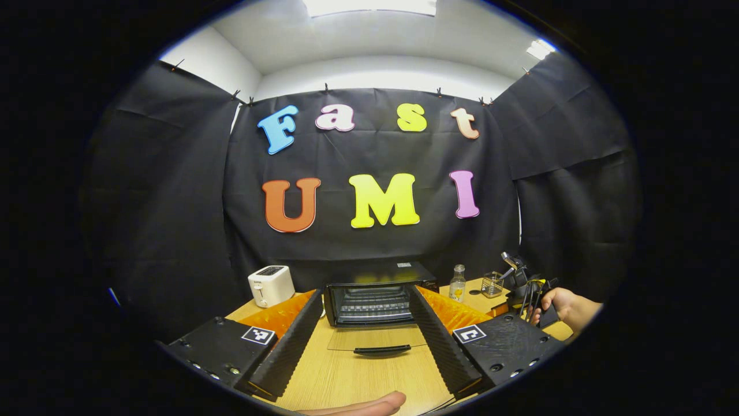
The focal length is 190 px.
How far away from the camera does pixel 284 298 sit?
25.20 inches

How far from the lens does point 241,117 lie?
0.871m

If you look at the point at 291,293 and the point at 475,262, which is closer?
the point at 291,293

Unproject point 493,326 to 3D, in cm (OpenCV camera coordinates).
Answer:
(6.3, 6.5, 5.8)

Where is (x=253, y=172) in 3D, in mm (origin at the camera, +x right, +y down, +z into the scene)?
(-653, -256, 899)

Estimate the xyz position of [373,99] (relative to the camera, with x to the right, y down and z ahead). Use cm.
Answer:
(4.4, -83.9, 100.5)

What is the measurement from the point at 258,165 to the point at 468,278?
1.419m

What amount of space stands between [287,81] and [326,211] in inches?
52.23

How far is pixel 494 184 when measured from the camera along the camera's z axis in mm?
932

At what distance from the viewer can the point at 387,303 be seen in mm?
606

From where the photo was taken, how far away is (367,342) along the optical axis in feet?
1.380

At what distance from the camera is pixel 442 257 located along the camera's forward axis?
89.3 cm

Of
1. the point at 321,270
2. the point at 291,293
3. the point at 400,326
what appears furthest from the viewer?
the point at 321,270

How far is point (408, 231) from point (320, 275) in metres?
0.512

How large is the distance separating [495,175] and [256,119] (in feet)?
5.280

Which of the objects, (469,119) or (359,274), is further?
(469,119)

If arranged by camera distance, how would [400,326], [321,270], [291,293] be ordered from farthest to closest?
1. [321,270]
2. [291,293]
3. [400,326]

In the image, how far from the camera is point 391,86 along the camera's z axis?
109.1 centimetres

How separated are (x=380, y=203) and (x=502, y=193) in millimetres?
767

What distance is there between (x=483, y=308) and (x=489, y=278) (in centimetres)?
14.9

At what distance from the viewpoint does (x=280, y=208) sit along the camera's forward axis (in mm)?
892

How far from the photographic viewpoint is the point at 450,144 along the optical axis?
960mm

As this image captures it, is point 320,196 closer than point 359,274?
No
